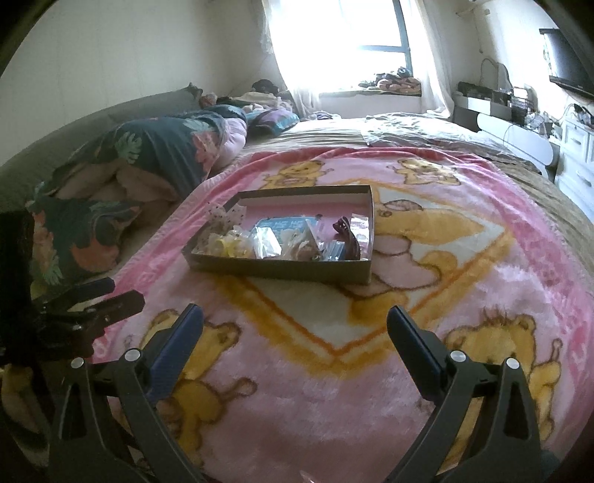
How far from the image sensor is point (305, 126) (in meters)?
1.423

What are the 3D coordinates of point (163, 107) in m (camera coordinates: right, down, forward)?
(-1.074, -1.117, 1.385)

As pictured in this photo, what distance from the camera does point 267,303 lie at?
281 millimetres

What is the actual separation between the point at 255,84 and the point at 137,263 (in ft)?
8.878

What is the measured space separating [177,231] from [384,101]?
281.5 cm

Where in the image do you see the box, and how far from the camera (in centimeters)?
(282, 269), 29.8 centimeters

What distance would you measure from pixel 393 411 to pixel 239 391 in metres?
0.145

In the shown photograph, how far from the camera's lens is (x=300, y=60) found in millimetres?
2118

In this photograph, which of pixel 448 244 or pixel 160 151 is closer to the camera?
pixel 448 244

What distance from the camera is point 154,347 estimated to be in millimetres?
73

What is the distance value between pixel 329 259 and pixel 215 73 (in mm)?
2963

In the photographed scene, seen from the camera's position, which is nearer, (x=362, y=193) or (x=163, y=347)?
(x=163, y=347)

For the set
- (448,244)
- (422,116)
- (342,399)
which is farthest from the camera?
(422,116)

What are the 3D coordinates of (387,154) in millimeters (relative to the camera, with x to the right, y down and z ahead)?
(303, -291, 657)

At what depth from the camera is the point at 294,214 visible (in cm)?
45.5

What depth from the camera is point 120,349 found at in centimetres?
23.9

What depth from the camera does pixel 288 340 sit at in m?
0.229

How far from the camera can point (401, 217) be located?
38.5 centimetres

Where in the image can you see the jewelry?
(275,241)
